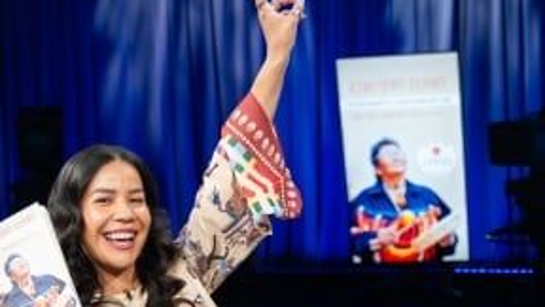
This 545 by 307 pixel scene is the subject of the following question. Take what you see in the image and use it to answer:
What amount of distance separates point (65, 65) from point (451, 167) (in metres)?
3.18

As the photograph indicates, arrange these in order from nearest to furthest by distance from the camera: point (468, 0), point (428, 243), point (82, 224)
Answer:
point (82, 224) < point (428, 243) < point (468, 0)

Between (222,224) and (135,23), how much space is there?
5.67m

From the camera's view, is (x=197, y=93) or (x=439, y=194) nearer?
(x=439, y=194)

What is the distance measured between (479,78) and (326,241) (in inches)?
59.5

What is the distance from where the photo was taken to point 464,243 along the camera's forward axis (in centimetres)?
583

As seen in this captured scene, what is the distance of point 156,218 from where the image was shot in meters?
2.05

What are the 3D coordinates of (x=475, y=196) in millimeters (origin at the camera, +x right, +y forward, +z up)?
(1330, 6801, -276)

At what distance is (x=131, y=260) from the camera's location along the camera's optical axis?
6.41 ft

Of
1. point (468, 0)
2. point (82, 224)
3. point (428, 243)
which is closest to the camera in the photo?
point (82, 224)

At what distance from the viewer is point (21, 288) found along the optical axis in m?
1.52

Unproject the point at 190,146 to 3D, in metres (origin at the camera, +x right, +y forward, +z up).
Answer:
(-0.58, 7.51, 0.04)

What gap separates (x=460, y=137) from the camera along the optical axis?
227 inches

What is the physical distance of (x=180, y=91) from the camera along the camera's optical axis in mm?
7546

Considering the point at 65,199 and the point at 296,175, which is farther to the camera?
the point at 296,175

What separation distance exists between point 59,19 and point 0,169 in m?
1.15

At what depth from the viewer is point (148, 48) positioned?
7634 mm

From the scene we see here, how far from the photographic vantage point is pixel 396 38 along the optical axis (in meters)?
7.04

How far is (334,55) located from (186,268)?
5.26 metres

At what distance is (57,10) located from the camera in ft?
25.3

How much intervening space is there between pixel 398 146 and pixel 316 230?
1512 millimetres

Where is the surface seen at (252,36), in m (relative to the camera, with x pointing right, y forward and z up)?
(-0.14, 7.44, 0.81)
